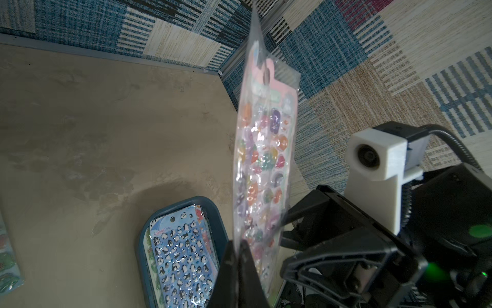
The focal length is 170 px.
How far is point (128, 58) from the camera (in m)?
0.448
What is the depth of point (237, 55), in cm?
68.9
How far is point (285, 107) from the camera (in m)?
0.130
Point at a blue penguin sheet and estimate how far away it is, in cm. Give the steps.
Location: (183, 249)
Opposite edges: (156, 265), (215, 252)
Size in pixels = sqrt((215 - 156)^2 + (265 - 252)^2) = 60 px
Actual size ≈ 11.5 cm
Depth = focal length * actual size / size in pixels = 170 * 11.5 / 60 = 32.6 cm
